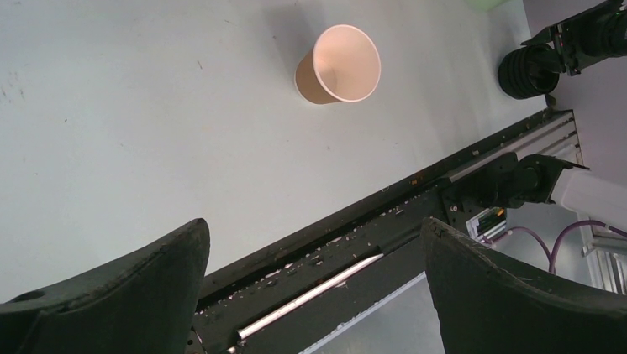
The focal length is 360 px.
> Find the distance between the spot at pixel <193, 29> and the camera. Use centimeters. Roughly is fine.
approximately 43 centimeters
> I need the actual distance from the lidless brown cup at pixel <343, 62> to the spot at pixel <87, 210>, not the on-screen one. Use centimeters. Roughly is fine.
approximately 35 centimeters
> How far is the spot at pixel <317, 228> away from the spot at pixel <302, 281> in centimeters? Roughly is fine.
approximately 7 centimeters
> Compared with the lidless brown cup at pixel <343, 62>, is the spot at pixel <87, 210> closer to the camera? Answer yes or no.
yes
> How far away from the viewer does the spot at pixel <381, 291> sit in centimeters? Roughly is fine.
approximately 54 centimeters
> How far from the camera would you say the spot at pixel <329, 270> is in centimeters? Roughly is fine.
approximately 50 centimeters
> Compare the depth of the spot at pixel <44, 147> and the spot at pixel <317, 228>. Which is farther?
the spot at pixel <317, 228>
